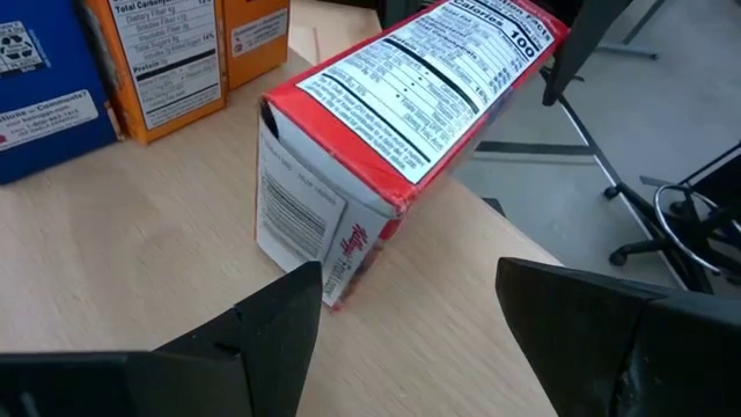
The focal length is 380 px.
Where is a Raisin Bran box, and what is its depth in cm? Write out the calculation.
Position in the image: (372, 121)
Edges: (323, 62), (446, 166)
Apparent span = √((446 − 323)² + (166 − 62)²) = 161 px
Real span ≈ 4.2 cm
Depth = focal length × real span ÷ apparent span = 380 × 4.2 ÷ 161 = 9.9 cm
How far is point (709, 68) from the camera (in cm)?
268.8
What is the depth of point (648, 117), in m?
2.126
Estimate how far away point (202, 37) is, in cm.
14.9
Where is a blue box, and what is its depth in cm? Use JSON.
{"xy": [58, 123], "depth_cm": 13.3}
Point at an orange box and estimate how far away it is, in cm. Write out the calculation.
Position in the image: (158, 36)
Edges: (105, 72), (225, 67)
Apparent span = √((225 − 105)² + (72 − 67)²) = 120 px
Real span ≈ 4.7 cm
Depth = focal length × real span ÷ apparent span = 380 × 4.7 ÷ 120 = 14.9 cm
